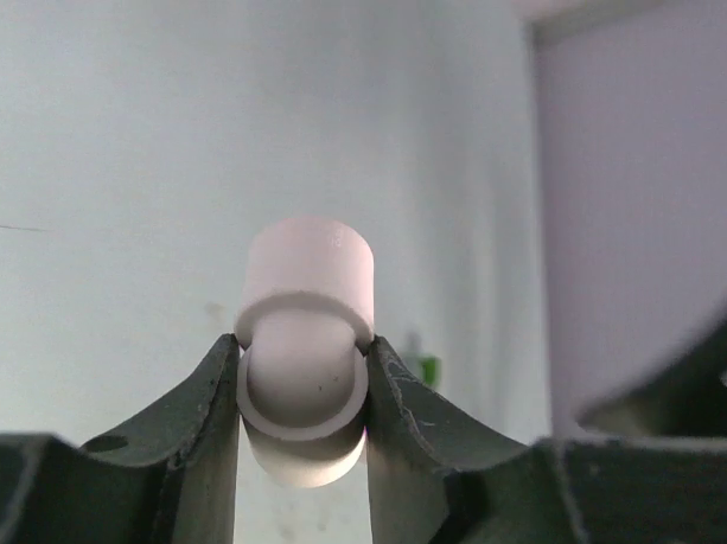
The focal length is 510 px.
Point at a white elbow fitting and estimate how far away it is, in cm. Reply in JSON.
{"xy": [306, 314], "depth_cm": 12.3}
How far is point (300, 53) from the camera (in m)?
0.409
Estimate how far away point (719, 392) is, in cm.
27.4
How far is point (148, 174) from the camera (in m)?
0.304
